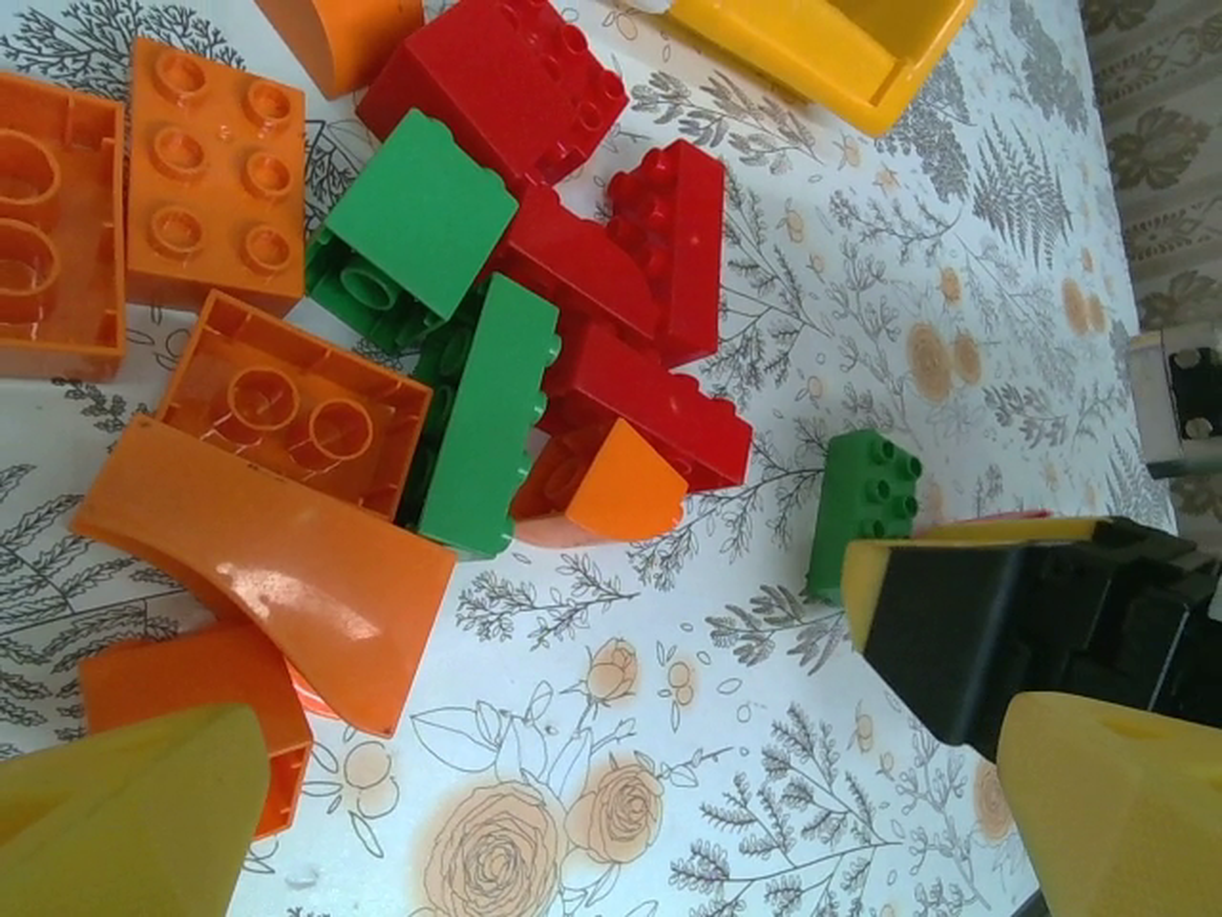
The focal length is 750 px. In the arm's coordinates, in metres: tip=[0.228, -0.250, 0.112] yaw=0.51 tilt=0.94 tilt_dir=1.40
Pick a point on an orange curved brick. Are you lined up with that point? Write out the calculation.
Orange curved brick: pixel (337, 583)
Where the gripper would land if lowered vertically: (409, 699)
Offset right in the image ≈ -0.015 m
Offset up in the image ≈ 0.022 m
Image right, in the arm's axes = (cos(yaw), sin(yaw)) = (cos(0.51), sin(0.51)) = (0.873, 0.488)
Image up, in the arm's axes = (-sin(yaw), cos(yaw)) = (-0.488, 0.873)
Move = offset right * image right + offset up * image up = -0.015 * (0.873, 0.488) + 0.022 * (-0.488, 0.873) = (-0.024, 0.012) m
New position = tip + move = (0.228, -0.250) + (-0.024, 0.012) = (0.204, -0.238) m
Distance to move = sqrt((-0.024)^2 + 0.012^2) = 0.027 m
Lined up (within 0.02 m)? 0.027 >= 0.02, so no
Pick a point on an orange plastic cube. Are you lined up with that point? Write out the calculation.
Orange plastic cube: pixel (218, 132)
Where the gripper would land if lowered vertically: (409, 699)
Offset right in the image ≈ -0.043 m
Offset up in the image ≈ 0.111 m
Image right, in the arm's axes = (cos(yaw), sin(yaw)) = (cos(0.51), sin(0.51)) = (0.873, 0.488)
Image up, in the arm's axes = (-sin(yaw), cos(yaw)) = (-0.488, 0.873)
Move = offset right * image right + offset up * image up = -0.043 * (0.873, 0.488) + 0.111 * (-0.488, 0.873) = (-0.092, 0.076) m
New position = tip + move = (0.228, -0.250) + (-0.092, 0.076) = (0.136, -0.174) m
Distance to move = sqrt((-0.092)^2 + 0.076^2) = 0.119 m
Lined up (within 0.02 m)? 0.119 >= 0.02, so no
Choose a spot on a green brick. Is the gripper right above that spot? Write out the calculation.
Green brick: pixel (867, 501)
Where the gripper would land if lowered vertically: (409, 699)
Offset right in the image ≈ 0.180 m
Offset up in the image ≈ 0.058 m
Image right, in the arm's axes = (cos(yaw), sin(yaw)) = (cos(0.51), sin(0.51)) = (0.873, 0.488)
Image up, in the arm's axes = (-sin(yaw), cos(yaw)) = (-0.488, 0.873)
Move = offset right * image right + offset up * image up = 0.180 * (0.873, 0.488) + 0.058 * (-0.488, 0.873) = (0.129, 0.138) m
New position = tip + move = (0.228, -0.250) + (0.129, 0.138) = (0.357, -0.112) m
Distance to move = sqrt(0.129^2 + 0.138^2) = 0.189 m
Lined up (within 0.02 m)? 0.189 >= 0.02, so no
